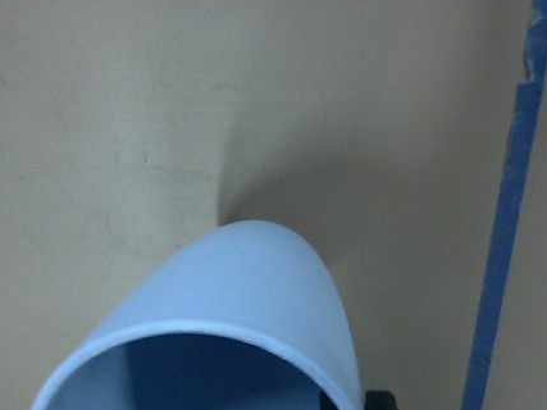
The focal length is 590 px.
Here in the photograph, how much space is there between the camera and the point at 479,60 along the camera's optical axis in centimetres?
24.5

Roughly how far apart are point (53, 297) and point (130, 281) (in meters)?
0.04

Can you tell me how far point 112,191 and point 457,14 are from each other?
0.17 metres

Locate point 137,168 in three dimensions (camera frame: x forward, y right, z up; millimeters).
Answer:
(269, -60, 16)

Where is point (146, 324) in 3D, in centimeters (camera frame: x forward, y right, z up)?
(13.0, -2.7, -2.6)

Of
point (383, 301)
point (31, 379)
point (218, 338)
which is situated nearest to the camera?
point (218, 338)

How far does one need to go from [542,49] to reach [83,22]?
0.19 meters

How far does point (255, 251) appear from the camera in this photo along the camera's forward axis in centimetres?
18.3

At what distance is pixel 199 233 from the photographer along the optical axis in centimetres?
27.5

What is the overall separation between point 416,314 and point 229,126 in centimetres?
12.3

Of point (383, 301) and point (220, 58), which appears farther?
point (383, 301)

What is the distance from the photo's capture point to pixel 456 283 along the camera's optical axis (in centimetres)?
27.1

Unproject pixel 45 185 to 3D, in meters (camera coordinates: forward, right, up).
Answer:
(0.274, -0.102, 0.009)

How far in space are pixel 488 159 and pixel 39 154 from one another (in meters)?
0.20

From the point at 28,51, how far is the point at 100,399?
0.16m

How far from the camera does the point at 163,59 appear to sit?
0.26 meters

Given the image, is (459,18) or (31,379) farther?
(31,379)

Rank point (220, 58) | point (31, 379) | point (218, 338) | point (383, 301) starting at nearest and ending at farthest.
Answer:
point (218, 338), point (220, 58), point (383, 301), point (31, 379)

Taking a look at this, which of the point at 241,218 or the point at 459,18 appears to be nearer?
the point at 459,18

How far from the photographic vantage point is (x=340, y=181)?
263 millimetres

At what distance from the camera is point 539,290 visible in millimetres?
269

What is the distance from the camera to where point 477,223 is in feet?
0.86

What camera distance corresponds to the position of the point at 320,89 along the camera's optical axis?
25.3 cm
